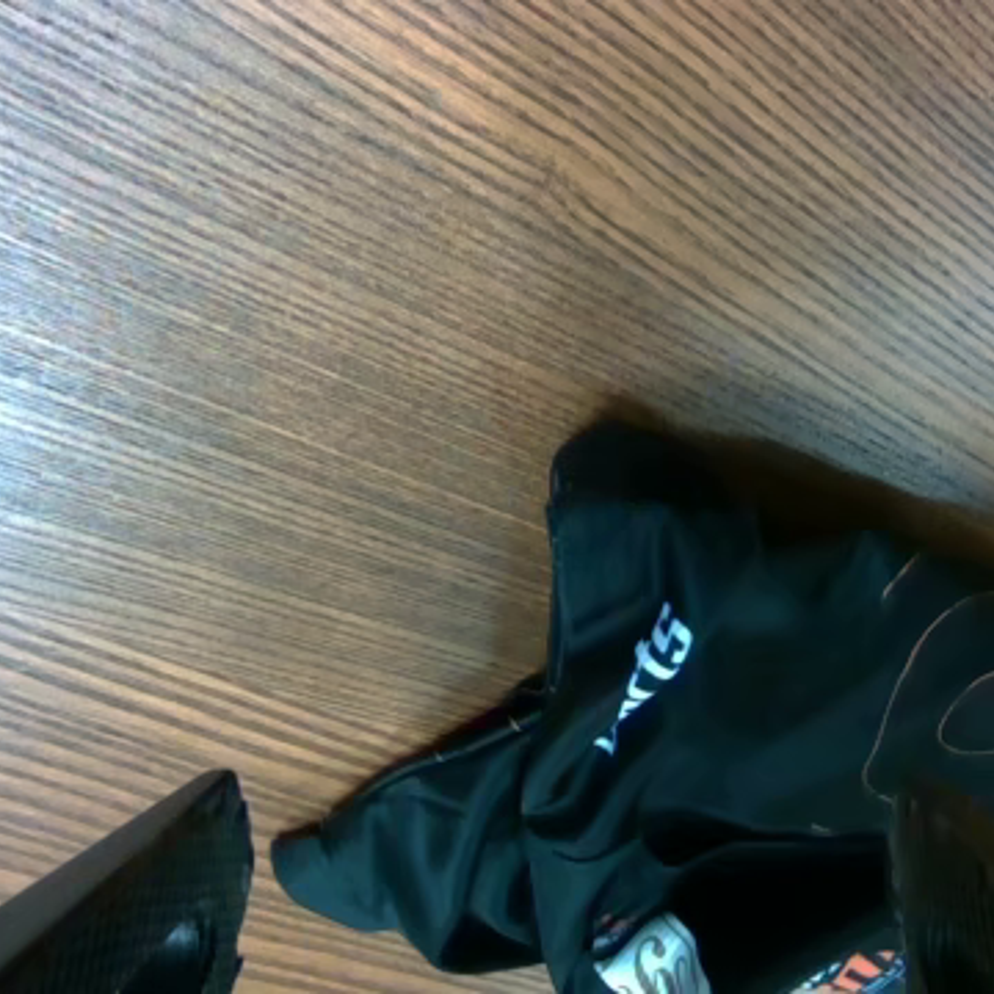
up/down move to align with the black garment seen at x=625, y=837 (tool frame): 3 in down.
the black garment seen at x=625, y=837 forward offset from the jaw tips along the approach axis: 3 in.
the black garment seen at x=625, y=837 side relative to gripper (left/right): Right.
